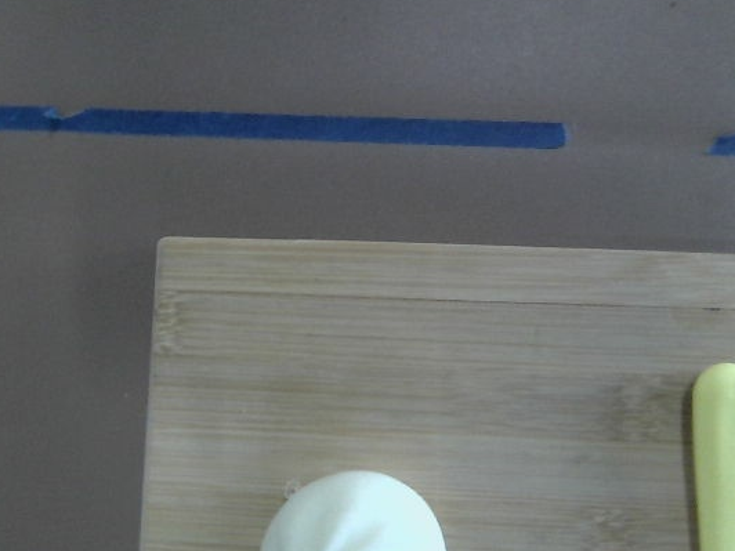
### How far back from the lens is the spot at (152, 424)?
8.8 inches

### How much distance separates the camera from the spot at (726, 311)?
8.6 inches

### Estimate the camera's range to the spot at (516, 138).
9.5 inches

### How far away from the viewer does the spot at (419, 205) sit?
9.5 inches

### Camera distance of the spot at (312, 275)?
8.8 inches

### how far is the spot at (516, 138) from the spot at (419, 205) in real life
1.7 inches

